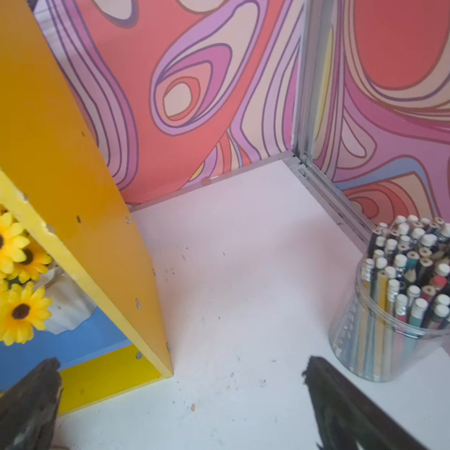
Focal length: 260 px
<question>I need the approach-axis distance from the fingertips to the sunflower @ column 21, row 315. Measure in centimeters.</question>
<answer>about 7.7 centimeters</answer>
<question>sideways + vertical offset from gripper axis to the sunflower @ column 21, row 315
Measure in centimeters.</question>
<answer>left 11.9 centimeters; down 5.1 centimeters</answer>
